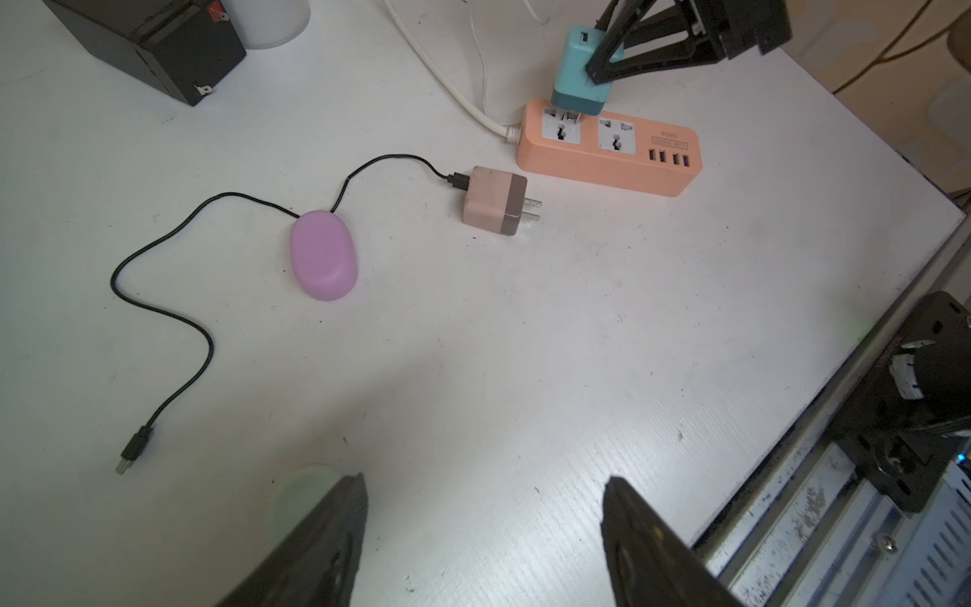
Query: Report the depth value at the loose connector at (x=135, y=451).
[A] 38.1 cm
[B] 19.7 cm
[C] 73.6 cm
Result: [B] 19.7 cm
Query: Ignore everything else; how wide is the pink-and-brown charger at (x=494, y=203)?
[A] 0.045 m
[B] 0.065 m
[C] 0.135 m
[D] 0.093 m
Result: [A] 0.045 m
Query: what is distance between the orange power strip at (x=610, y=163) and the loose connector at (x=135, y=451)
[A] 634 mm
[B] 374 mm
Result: [B] 374 mm
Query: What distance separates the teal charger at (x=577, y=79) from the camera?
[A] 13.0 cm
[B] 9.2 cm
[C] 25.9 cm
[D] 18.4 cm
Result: [C] 25.9 cm
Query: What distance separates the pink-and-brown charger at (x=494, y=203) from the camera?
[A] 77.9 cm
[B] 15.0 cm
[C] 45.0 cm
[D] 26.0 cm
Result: [D] 26.0 cm
